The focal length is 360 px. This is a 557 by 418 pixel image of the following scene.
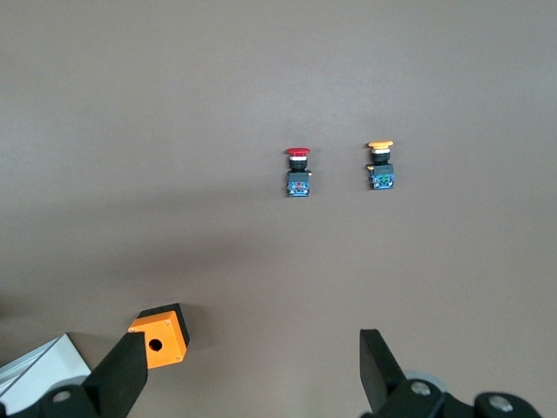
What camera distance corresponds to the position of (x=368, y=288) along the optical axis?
25.42 inches

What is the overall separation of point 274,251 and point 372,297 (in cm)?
19.6

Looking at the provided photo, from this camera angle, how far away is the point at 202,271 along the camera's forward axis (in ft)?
2.072

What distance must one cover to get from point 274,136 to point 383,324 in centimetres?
38.9

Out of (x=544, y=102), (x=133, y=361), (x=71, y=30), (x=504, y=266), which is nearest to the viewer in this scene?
(x=133, y=361)

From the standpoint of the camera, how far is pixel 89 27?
0.556 meters

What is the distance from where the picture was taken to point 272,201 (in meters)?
0.613

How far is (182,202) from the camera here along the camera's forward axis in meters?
0.610

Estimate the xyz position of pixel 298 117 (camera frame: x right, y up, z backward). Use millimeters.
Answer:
(33, 149, -589)

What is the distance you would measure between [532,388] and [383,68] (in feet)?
2.160

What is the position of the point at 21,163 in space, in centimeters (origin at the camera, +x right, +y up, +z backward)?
(-42.5, 7.5, -59.1)

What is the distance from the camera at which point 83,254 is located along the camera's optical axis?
62.0cm

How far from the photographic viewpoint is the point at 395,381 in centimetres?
11.5

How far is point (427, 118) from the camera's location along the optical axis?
0.595 metres

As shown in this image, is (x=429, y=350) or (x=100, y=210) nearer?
(x=100, y=210)

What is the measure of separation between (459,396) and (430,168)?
0.443 m

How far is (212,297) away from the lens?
0.640 meters

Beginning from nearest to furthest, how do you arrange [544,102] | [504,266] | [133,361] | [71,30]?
[133,361], [71,30], [544,102], [504,266]

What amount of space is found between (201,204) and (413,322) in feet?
1.431

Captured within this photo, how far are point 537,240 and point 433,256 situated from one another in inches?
7.38

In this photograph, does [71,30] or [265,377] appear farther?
[265,377]

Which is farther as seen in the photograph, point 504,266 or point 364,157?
point 504,266

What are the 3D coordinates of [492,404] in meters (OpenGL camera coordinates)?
(0.057, -0.052, -0.096)
